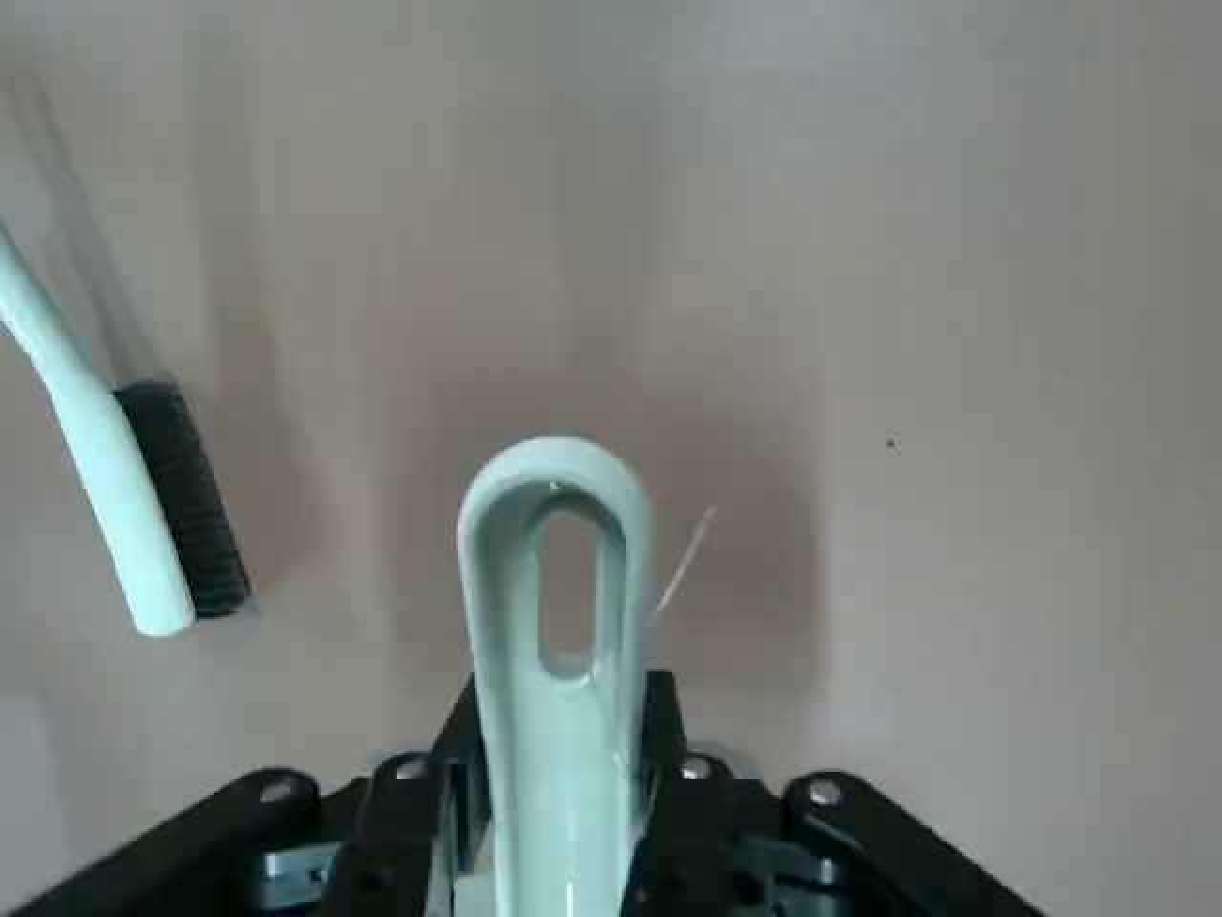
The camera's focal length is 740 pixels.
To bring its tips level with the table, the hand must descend 258 mm.
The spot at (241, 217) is 0 mm above the table.
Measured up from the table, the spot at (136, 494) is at 53 mm.
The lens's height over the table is 396 mm.
